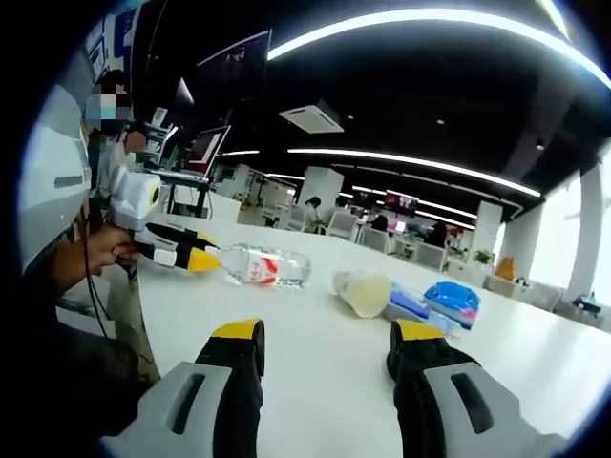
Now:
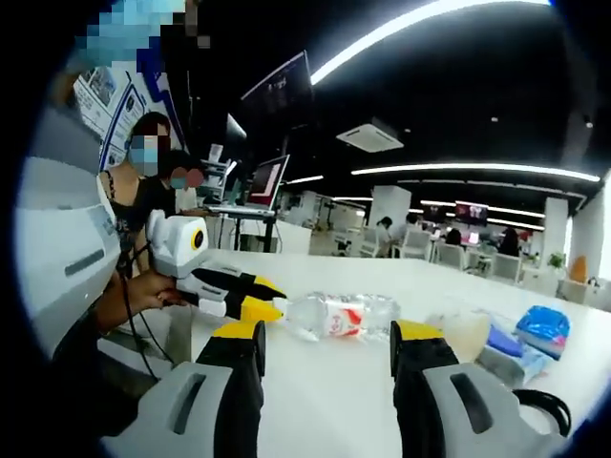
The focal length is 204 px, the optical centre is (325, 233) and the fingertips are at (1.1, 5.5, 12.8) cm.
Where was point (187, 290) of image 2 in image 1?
[144, 241]
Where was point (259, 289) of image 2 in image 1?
[201, 243]
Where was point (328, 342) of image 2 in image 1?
[249, 287]
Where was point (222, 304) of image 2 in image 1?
[174, 254]
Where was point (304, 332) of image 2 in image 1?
[228, 277]
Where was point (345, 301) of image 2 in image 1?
[264, 252]
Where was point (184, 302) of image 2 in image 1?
[136, 256]
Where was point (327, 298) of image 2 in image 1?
[250, 248]
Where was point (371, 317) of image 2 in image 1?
[286, 268]
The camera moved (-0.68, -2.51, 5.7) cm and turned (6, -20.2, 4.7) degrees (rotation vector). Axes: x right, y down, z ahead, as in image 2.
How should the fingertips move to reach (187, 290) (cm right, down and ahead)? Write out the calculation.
Match in image 1: (144, 241)
Lens distortion: too large to triangulate
Estimated depth ≈ 19.2 cm
Right of the camera ≈ -16.2 cm
Down from the camera ≈ 6.7 cm
From the fingertips = (right, down, depth) − fingertips = (-16.2, 6.7, 19.2) − (1.1, 5.5, 12.8) = (-17.3, 1.2, 6.4) cm
Between the fingers? no
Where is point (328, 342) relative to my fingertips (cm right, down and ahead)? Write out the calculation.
Match in image 1: (249, 287)
Lens distortion: too large to triangulate
Estimated depth ≈ 25.1 cm
Right of the camera ≈ 0.4 cm
Down from the camera ≈ 14.9 cm
From the fingertips = (right, down, depth) − fingertips = (0.4, 14.9, 25.1) − (1.1, 5.5, 12.8) = (-0.7, 9.4, 12.3) cm
Between the fingers? no
